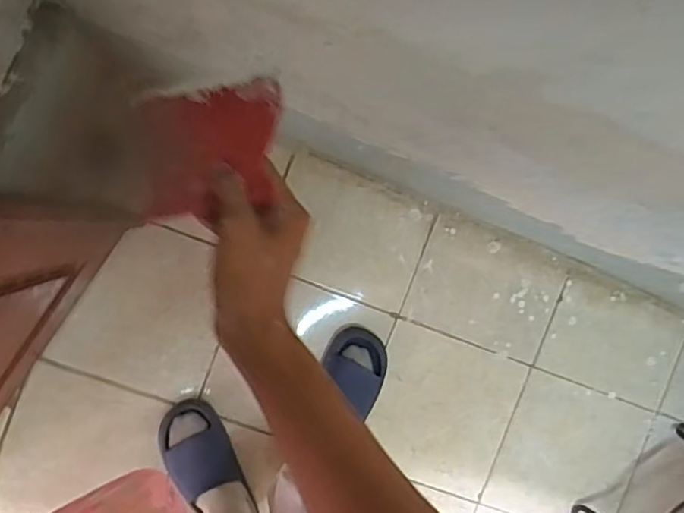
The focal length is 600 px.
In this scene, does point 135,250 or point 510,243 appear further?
point 510,243

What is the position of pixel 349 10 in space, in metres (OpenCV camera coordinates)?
(0.005, -0.178, 0.432)

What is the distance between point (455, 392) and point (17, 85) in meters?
0.93

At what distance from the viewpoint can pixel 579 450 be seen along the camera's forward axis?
1249 millimetres

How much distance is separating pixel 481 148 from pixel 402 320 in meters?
0.58

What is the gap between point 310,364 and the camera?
381mm

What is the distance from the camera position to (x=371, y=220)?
44.75 inches

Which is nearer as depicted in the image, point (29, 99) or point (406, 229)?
point (29, 99)

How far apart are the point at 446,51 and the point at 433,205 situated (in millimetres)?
737

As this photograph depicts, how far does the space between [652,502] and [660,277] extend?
52.4 centimetres

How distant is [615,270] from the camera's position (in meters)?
1.21

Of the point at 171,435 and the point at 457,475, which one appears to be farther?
the point at 457,475

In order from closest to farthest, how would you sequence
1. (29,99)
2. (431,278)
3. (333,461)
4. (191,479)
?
(333,461) < (29,99) < (191,479) < (431,278)

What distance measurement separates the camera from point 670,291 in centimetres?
115.4

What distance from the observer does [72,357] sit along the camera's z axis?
1081 mm

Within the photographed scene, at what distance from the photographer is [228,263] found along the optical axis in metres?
0.38

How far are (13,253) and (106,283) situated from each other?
0.51 meters

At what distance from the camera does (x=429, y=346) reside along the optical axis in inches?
46.59

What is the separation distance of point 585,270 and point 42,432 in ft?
3.59

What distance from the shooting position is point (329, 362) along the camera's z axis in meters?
1.11

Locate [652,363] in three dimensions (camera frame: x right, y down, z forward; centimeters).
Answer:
(65.6, 22.5, 126.0)

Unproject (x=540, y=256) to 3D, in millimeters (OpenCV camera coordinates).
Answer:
(405, -1, 1213)

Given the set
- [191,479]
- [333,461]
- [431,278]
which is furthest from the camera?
[431,278]
